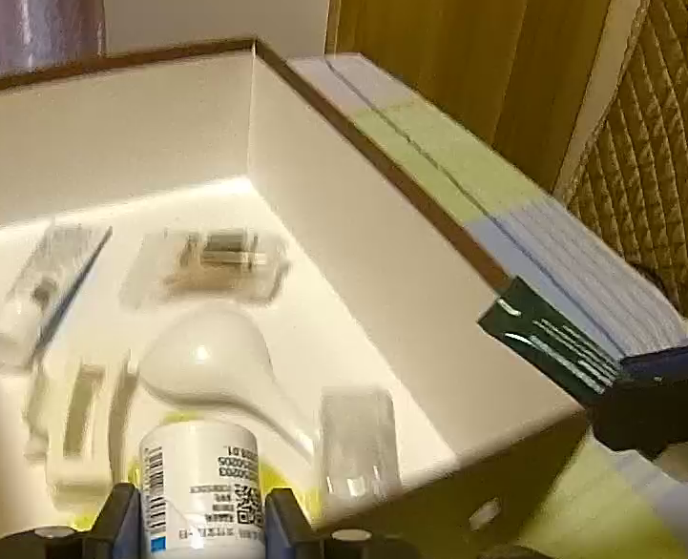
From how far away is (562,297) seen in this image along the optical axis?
0.505 m

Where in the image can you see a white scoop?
(208, 362)

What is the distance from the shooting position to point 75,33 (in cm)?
141.2

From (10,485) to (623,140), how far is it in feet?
3.035

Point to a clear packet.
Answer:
(203, 264)

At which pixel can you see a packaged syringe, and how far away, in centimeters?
(49, 286), 39.9 centimeters

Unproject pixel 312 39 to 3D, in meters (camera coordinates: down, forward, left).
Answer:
(-0.275, 0.788, 0.029)

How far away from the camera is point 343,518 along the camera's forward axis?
0.210 metres

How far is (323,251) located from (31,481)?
0.772 ft

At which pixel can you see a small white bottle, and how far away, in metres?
(203, 535), 0.120 metres

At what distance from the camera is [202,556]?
11.8cm

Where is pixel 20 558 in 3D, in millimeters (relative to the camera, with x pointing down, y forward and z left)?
(37, 82, 42)

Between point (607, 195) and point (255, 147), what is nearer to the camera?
point (255, 147)

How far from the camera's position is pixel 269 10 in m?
0.845

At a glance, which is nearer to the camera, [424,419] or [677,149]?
[424,419]

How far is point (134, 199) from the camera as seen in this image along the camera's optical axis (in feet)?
1.673

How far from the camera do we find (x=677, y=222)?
92.4 centimetres

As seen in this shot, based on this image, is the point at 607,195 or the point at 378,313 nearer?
the point at 378,313

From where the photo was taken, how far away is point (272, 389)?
1.235 feet

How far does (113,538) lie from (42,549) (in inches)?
0.68

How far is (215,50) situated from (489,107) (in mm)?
593
